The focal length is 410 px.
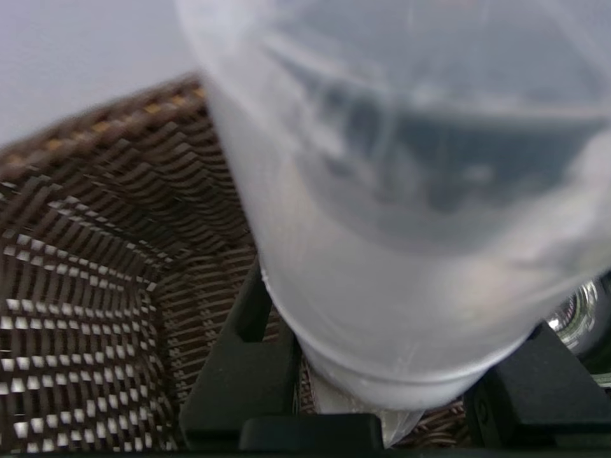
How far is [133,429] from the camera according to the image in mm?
191

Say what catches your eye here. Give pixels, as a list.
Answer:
- translucent white plastic cup [411,210]

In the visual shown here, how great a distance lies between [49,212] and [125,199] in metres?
0.03

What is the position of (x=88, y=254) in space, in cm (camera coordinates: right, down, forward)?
(-10.2, 1.2, 20.0)

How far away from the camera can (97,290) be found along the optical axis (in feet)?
0.67

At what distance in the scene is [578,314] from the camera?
196mm

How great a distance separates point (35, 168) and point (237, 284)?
110mm

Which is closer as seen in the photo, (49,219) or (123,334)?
(49,219)

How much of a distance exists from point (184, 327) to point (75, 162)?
10.5 cm

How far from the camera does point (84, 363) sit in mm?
185

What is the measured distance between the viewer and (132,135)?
0.516ft

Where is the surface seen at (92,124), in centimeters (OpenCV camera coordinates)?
(-7.7, -3.8, 15.4)

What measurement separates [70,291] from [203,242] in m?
0.07

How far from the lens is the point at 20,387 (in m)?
0.16

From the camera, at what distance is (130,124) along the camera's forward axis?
0.15m

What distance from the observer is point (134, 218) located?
196mm

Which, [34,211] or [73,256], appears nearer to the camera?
[34,211]

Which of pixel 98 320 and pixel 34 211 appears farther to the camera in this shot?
pixel 98 320
